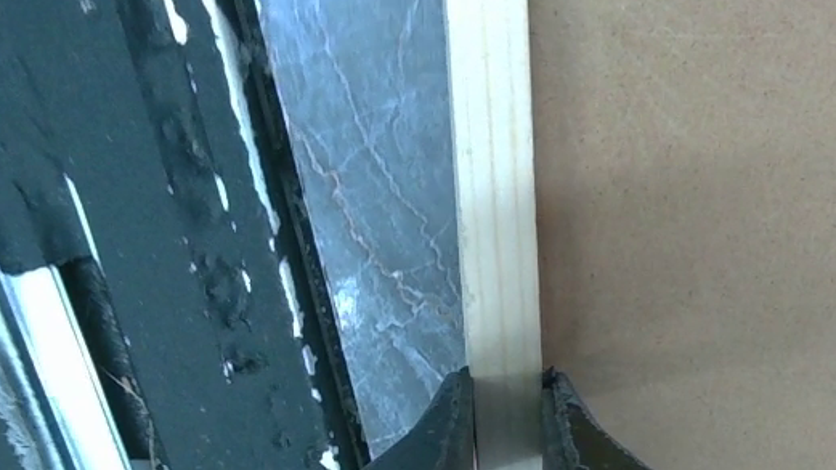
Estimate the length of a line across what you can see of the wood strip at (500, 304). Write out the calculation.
True size ≈ 1.5 cm
Endpoints: (464, 307), (538, 302)
Size in the image = sqrt((538 - 464)^2 + (307 - 302)^2) = 74 px
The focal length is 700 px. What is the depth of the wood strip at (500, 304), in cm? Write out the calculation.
Distance from the camera = focal length * true size / size in the image = 700 * 1.5 / 74 = 14.2 cm
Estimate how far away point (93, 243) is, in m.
0.147
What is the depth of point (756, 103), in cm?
15.5
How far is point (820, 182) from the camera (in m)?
0.162
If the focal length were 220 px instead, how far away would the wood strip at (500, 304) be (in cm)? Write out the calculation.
Distance from the camera = focal length * true size / size in the image = 220 * 1.5 / 74 = 4.5 cm
